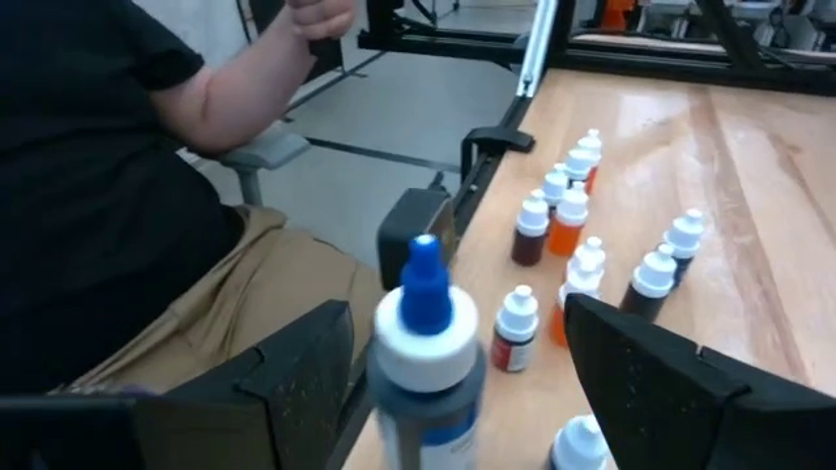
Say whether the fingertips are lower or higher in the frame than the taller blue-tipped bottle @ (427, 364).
Higher
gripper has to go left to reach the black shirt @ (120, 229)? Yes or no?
Yes
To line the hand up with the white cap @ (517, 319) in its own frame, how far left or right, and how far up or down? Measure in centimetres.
3.1 centimetres to the right, 4.1 centimetres down
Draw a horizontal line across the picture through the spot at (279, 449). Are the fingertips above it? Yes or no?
Yes
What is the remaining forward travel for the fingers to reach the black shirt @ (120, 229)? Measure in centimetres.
29.5 centimetres
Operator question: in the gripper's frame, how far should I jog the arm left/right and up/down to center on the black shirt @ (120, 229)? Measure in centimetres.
30.8 centimetres to the left, 8.2 centimetres down
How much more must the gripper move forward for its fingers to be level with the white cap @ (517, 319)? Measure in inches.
2.5 inches
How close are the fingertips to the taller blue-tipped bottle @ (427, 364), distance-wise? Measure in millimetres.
16 millimetres
